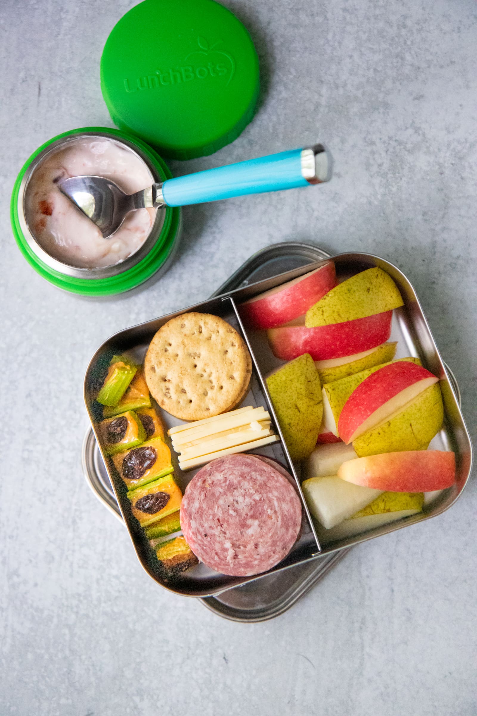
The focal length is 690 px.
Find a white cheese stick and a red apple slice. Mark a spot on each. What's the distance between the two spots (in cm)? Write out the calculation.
White cheese stick: pixel (225, 452), depth ~ 33.0 cm
Red apple slice: pixel (331, 338), depth ~ 33.2 cm
Offset across the image ~ 7.5 cm
Depth offset = 33.2 - 33.0 = 0.2 cm
Total distance = sqrt(offset across the image**2 + depth offset**2) = sqrt(7.5**2 + 0.2**2) = 7.5 cm
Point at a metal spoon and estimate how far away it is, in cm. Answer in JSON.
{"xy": [197, 185], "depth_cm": 31.2}
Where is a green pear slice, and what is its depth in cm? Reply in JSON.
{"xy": [297, 404], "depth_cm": 32.7}
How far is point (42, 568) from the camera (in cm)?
37.1
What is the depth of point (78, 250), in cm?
34.3
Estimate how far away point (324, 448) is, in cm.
34.3
